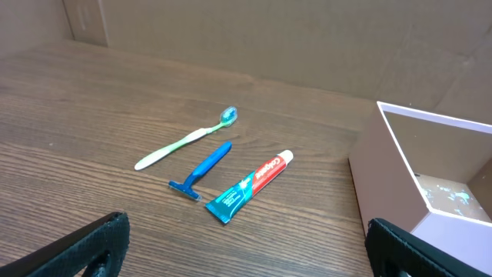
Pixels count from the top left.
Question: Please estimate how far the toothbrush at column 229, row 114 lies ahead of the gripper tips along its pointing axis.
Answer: 321mm.

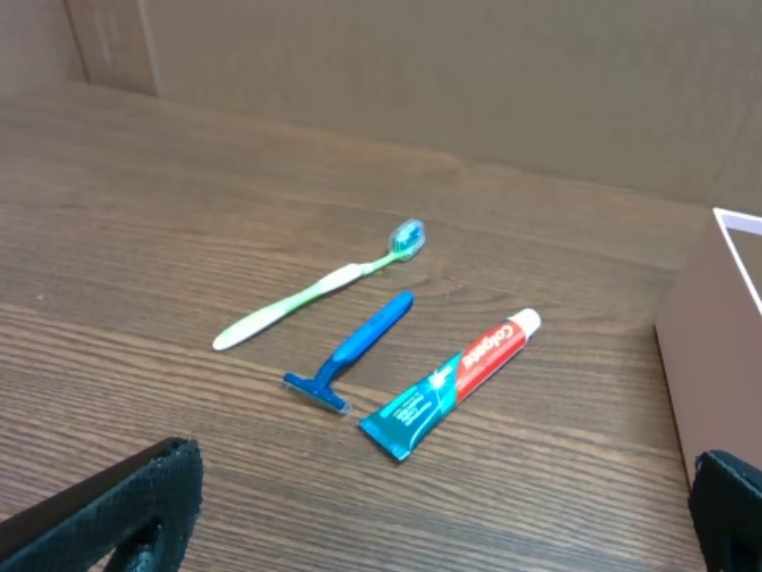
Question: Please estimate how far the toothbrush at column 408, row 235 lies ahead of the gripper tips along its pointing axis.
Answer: 321mm.

